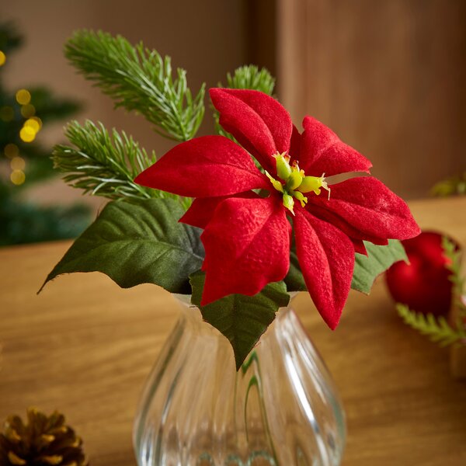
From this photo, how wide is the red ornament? 6.0 centimeters.
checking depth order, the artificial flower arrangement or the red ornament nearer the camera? The artificial flower arrangement.
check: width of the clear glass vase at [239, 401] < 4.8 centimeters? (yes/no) No.
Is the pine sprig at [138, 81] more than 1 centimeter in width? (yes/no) Yes.
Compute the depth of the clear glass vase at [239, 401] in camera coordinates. 54.6 centimeters.
